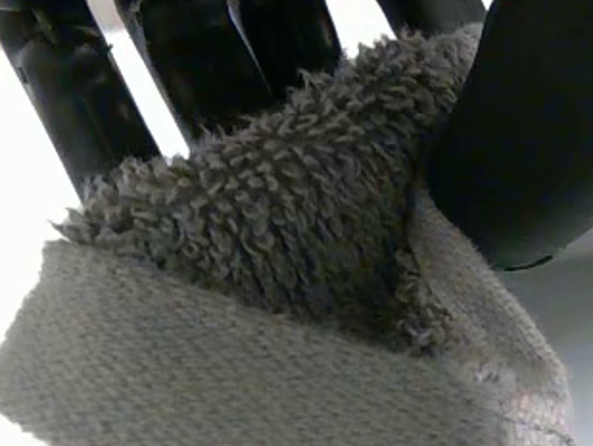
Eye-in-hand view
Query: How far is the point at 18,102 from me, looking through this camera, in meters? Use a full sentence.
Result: The depth of the point at 18,102 is 0.580m.
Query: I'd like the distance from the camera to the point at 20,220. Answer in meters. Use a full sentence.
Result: Seen from the camera, the point at 20,220 lies at a depth of 0.415m.
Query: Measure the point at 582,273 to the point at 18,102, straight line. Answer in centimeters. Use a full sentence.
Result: The straight-line distance between the point at 582,273 and the point at 18,102 is 44.0cm.
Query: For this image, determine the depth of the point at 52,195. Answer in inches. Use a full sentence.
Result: The point at 52,195 sits 17.1in from the camera.
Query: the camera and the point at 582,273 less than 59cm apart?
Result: yep
